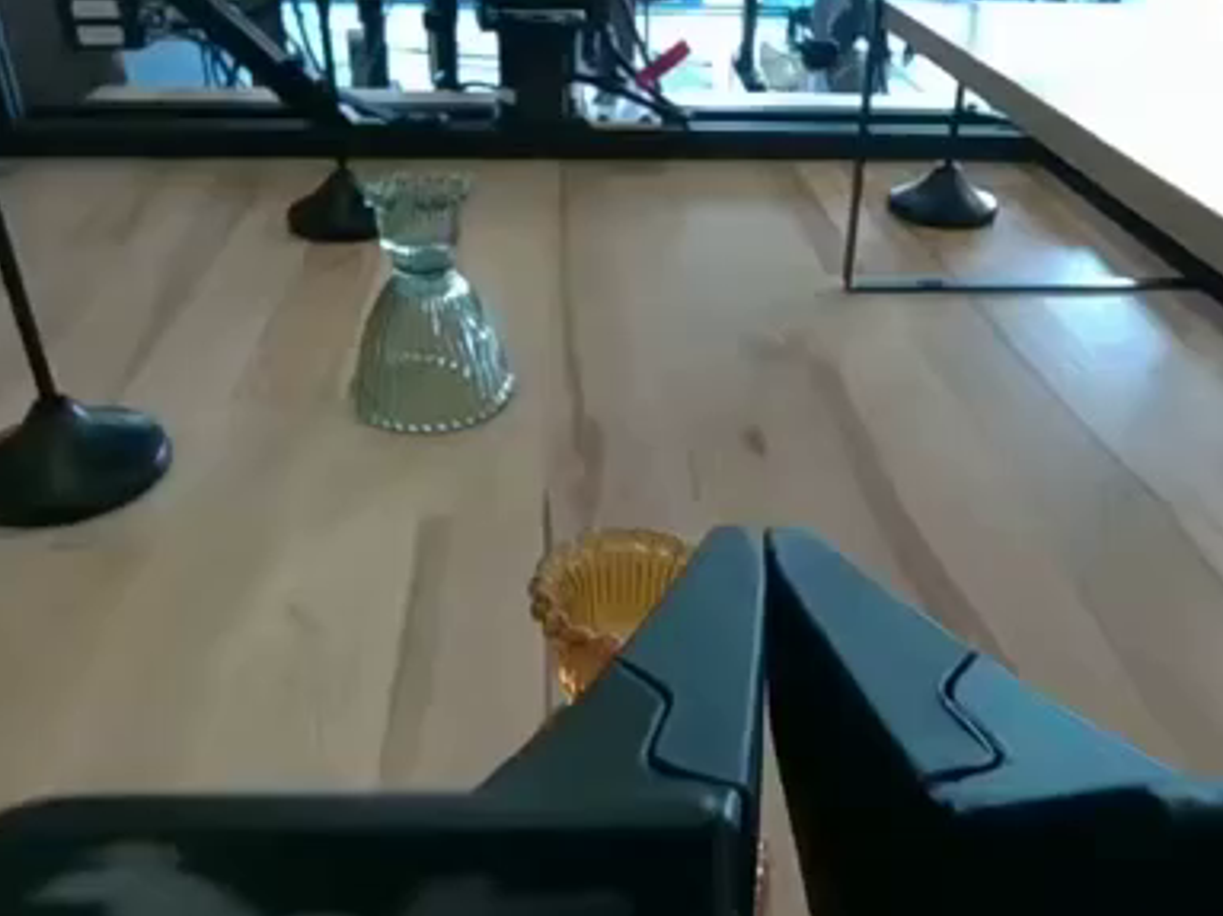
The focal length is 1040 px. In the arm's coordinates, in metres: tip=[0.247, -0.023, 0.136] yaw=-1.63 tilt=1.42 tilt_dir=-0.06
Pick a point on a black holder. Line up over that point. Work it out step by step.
Black holder: at (81, 458)
Going straight down, the gripper lands: below the picture
Gap right in the picture ≈ -0.225 m
Gap up in the picture ≈ 0.225 m
Picture right, in the arm's axes = (cos(yaw), sin(yaw)) = (cos(-1.63), sin(-1.63)) = (-0.059, -0.998)
Picture up, in the arm's axes = (-sin(yaw), cos(yaw)) = (0.998, -0.059)
Move = gap right · picture right + gap up · picture up = -0.225 · (-0.059, -0.998) + 0.225 · (0.998, -0.059) = (0.238, 0.211) m
Target = tip + move = (0.247, -0.023) + (0.238, 0.211) = (0.485, 0.188) m
Distance to move = √(0.238² + 0.211²) = 0.318 m
Lined up to begin with (within 0.02 m)? 0.318 ≥ 0.02, so no
